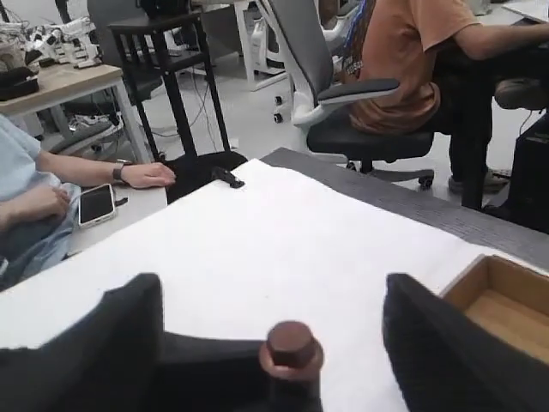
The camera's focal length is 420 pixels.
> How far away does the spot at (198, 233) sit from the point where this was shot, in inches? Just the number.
24.3
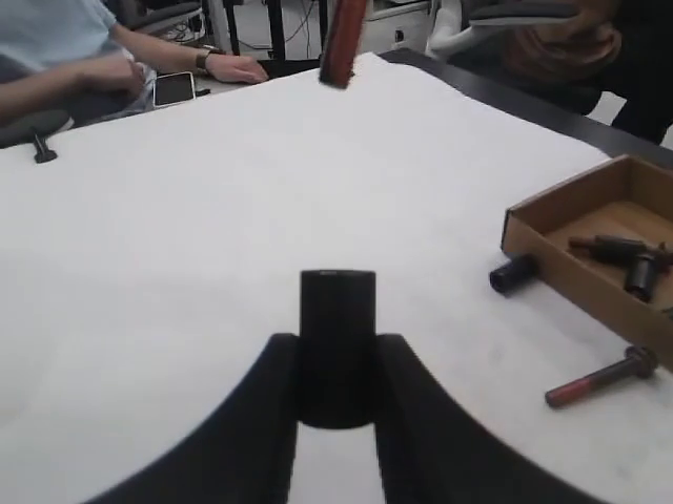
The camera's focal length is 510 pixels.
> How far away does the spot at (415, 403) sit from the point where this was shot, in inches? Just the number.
3.4
